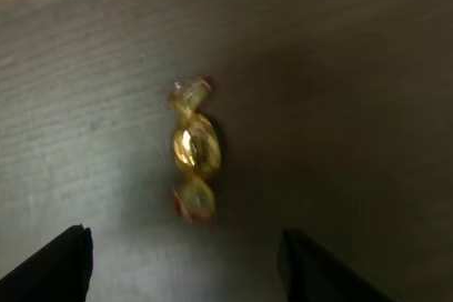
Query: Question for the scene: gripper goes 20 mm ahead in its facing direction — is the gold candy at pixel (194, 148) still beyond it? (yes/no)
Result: Yes
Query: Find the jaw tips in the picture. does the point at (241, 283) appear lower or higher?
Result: Lower
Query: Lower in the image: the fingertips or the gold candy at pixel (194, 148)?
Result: The fingertips
